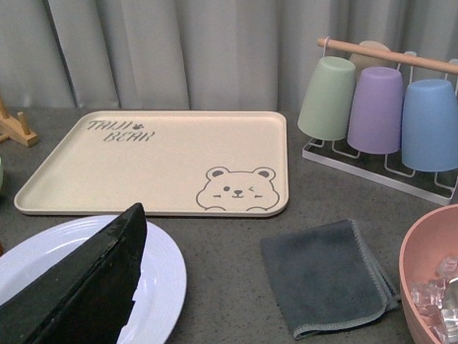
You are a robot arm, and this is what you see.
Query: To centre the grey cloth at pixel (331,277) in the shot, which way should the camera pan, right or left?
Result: right
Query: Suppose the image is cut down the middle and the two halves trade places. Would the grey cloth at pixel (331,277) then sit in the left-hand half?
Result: yes
